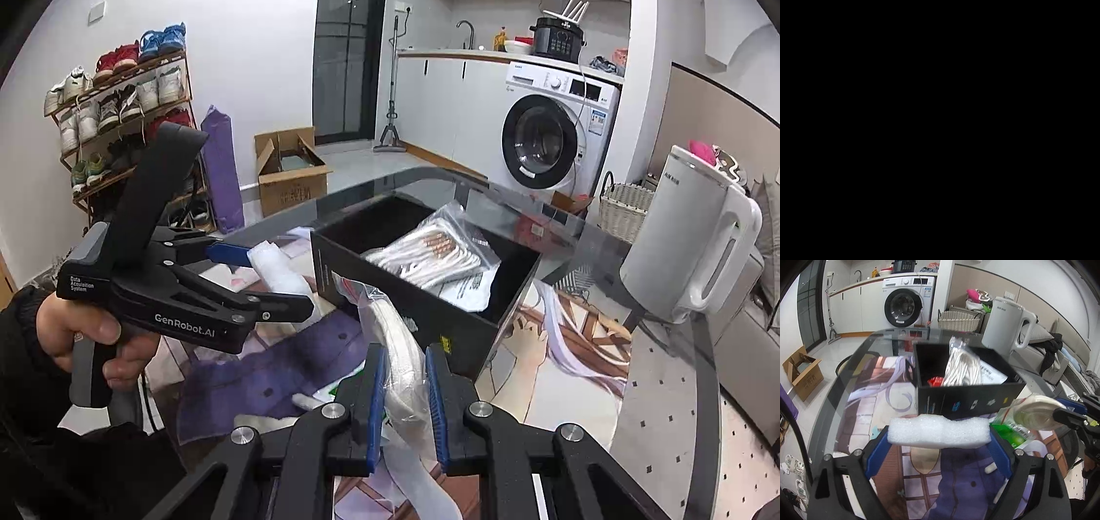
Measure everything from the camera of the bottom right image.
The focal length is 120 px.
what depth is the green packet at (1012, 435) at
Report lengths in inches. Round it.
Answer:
6 inches.
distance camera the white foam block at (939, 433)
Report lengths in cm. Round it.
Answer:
9 centimeters.
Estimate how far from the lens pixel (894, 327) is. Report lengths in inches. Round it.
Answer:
51 inches.
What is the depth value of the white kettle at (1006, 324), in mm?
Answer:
355 millimeters.
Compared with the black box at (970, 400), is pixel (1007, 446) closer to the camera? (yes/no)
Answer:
Yes.
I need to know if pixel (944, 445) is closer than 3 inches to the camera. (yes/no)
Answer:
No.
